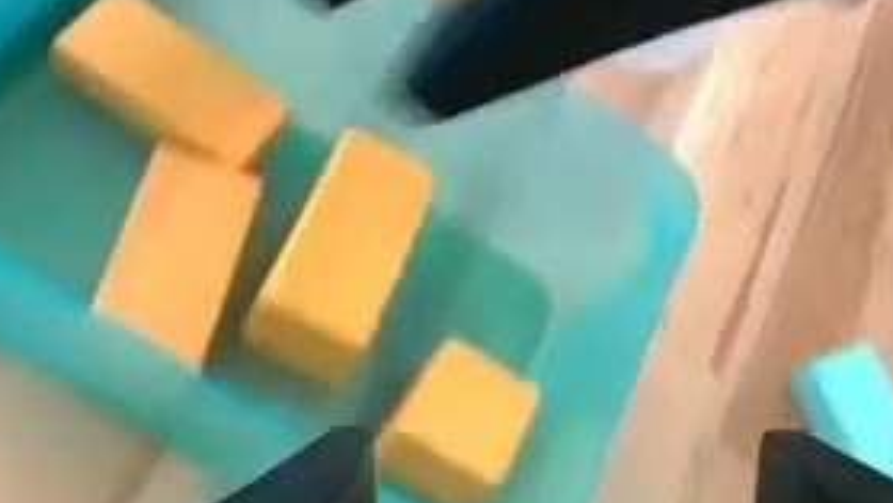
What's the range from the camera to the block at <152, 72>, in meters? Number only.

0.287

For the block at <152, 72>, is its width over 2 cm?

yes

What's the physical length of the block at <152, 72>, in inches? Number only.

2.4

